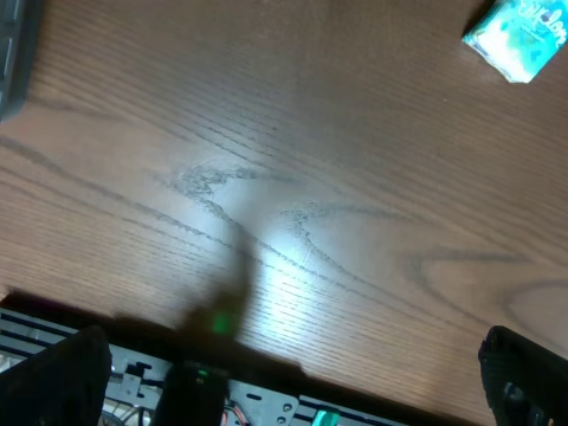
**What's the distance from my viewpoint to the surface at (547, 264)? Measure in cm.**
33.7 centimeters

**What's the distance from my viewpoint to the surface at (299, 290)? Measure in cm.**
36.3 centimeters

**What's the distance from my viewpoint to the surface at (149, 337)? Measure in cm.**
39.5 centimeters

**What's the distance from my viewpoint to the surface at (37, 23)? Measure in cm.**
28.3 centimeters

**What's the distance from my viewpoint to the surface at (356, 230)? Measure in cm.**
33.5 centimeters

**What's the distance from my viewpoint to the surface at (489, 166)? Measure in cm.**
30.7 centimeters

